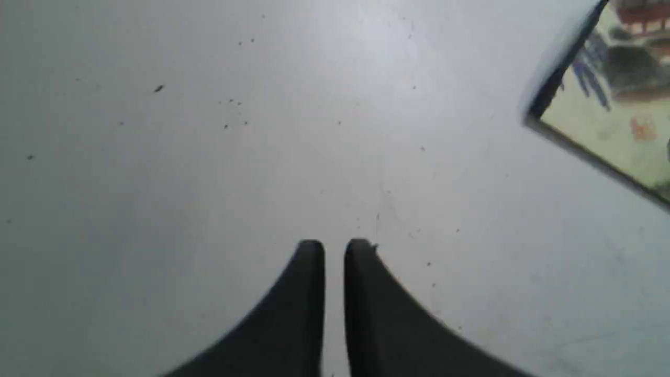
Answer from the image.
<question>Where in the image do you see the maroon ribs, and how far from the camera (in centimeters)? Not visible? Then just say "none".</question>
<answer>none</answer>
<question>Please tell me the depth of the speckled white table at column 182, row 135 as seen from the camera. Not visible? Then just say "none".</question>
<answer>20.2 cm</answer>
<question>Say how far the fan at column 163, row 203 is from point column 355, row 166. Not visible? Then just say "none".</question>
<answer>none</answer>
